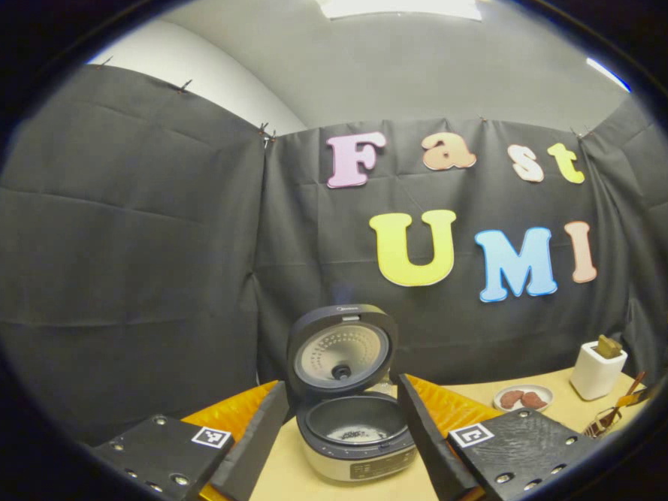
Can you tell me which is farther away, the spot at <238, 307> or the spot at <297, 170>? Answer: the spot at <297, 170>
Estimate the camera's range to the spot at <321, 268>. Answer: 100.0 centimetres
At what distance from the camera does the spot at <283, 161> appear? Answer: 125.2 centimetres
Let me know the depth of the spot at <437, 221>. Answer: 87.8 centimetres
